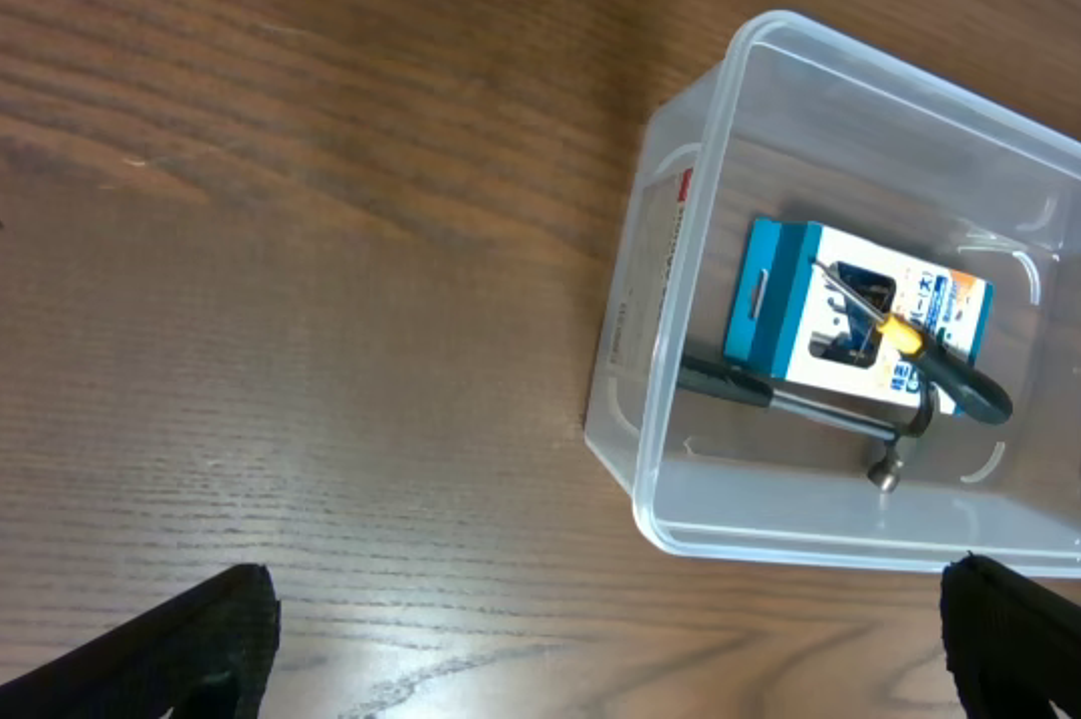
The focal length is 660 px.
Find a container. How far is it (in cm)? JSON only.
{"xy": [816, 135], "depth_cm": 31.8}
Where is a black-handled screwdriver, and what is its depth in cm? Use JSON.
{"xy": [977, 394], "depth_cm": 34.0}
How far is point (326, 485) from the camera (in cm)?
26.9
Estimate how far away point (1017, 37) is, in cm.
38.0
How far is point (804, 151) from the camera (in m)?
0.333
